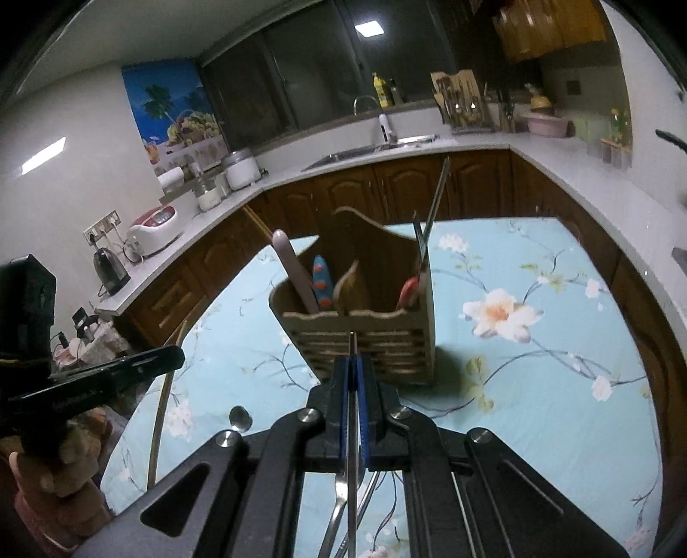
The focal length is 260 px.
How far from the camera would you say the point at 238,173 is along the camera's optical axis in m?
1.691

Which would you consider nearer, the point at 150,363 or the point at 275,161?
the point at 150,363

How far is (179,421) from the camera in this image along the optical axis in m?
0.316

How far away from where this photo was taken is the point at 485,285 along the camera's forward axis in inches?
14.34

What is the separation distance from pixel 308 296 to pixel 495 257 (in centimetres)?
33.0

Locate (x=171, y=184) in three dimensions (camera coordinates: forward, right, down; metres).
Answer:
(1.389, -1.207, -0.743)

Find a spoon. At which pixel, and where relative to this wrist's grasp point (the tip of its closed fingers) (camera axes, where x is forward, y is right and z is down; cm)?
(239,415), offset (16.4, -14.1, 11.9)

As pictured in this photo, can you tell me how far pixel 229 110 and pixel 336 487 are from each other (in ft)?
8.743

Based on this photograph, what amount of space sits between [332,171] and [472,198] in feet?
2.475

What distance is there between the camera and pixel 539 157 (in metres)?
0.684

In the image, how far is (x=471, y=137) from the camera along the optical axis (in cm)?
115.8

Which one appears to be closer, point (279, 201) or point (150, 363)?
point (150, 363)

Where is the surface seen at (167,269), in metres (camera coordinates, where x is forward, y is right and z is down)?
(0.942, -0.783, -0.107)

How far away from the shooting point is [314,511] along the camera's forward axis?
7.48 inches

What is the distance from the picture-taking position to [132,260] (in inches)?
45.37

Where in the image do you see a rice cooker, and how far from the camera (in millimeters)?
(153,230), 1006 millimeters

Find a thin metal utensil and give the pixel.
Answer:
[352, 451]

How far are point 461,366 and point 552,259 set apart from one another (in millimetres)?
274

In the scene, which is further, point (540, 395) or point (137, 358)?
point (540, 395)

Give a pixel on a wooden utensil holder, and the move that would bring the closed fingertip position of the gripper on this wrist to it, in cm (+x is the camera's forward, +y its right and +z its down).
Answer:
[365,339], offset (11.6, 1.4, 0.6)

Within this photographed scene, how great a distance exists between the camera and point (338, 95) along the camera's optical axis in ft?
5.173

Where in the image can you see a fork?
(339, 502)
